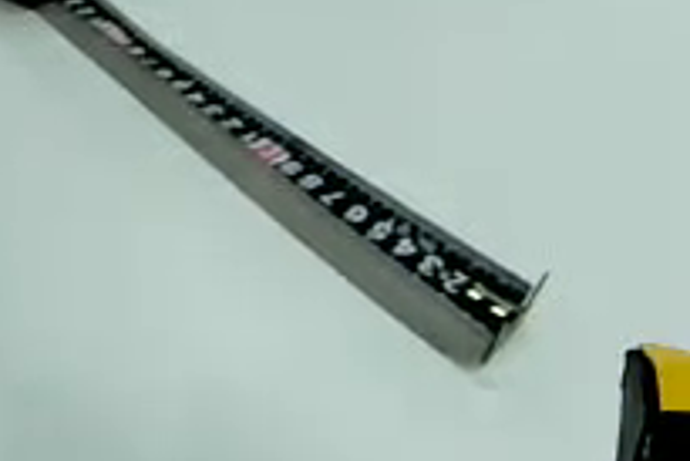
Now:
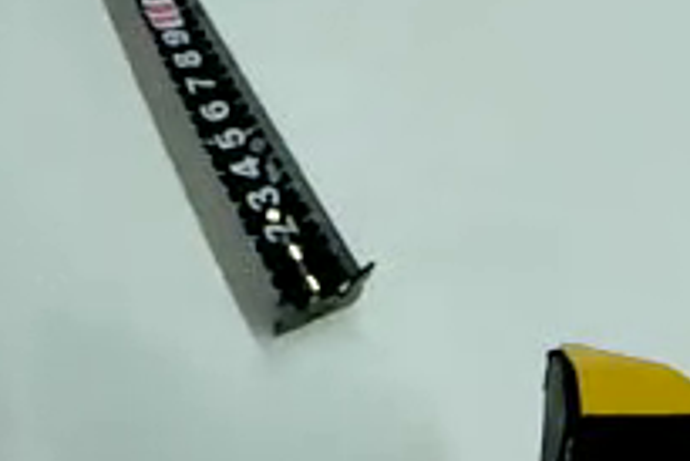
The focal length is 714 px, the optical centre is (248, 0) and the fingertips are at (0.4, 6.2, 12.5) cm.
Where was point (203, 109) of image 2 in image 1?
[347, 215]
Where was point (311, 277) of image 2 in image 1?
[496, 307]
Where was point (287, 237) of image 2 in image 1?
[463, 285]
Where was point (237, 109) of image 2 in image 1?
[373, 207]
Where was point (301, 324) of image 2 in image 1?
[501, 345]
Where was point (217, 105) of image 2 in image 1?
[355, 210]
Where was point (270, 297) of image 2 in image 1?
[476, 334]
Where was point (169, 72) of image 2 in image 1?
[307, 196]
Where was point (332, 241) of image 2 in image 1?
[500, 275]
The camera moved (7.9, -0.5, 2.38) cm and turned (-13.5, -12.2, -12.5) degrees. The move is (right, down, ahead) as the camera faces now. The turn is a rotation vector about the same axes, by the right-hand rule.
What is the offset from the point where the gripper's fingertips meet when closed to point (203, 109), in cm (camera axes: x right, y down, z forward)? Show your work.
Same point in image 1: (347, 215)
Lens distortion: small
With the camera's turn undone = (347, 215) rotated by (13.5, 12.2, 12.5) degrees = (468, 80)
Shift in x = 468 − 203 = 265 px
Pixels from centre = 468 − 248 = 220 px
Depth = (focal length × move right − pixels from centre × move ahead) ÷ shift = (714 × 7.9 − 220 × 2.38) ÷ 265 = (5640.6 − 523.6) ÷ 265 = 5117 ÷ 265 = 19.3 cm
Right of the camera = (x − centre x) × depth ÷ focal length = (203 − 248) × 19.3 ÷ 714 = -1.2 cm
Down from the camera = (y − centre y) × depth ÷ focal length = (109 − 0) × 19.3 ÷ 714 = 2.9 cm
Offset = (right, down, depth) − fingertips = (-1.2, 2.9, 19.3) − (0.4, 6.2, 12.5) = (-1.6, -3.3, 6.8) cm
Would closing now pinch that exact spot? no
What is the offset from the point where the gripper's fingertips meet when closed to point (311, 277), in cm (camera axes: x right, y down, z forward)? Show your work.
Same point in image 1: (496, 307)
Lens distortion: large, but it mostly cancels out here
With the camera's turn undone = (496, 307) rotated by (13.5, 12.2, 12.5) degrees = (595, 203)
Shift in x = 595 − 311 = 284 px
Pixels from centre = 595 − 248 = 347 px
Depth = (focal length × move right − pixels from centre × move ahead) ÷ shift = (714 × 7.9 − 347 × 2.38) ÷ 284 = (5640.6 − 825.86) ÷ 284 = 4814.74 ÷ 284 = 17.0 cm
Right of the camera ≈ 1.6 cm
Down from the camera ≈ 6.9 cm
Offset = (right, down, depth) − fingertips = (1.6, 6.9, 17.0) − (0.4, 6.2, 12.5) = (1.2, 0.7, 4.5) cm
Would closing now pinch that exact spot? no
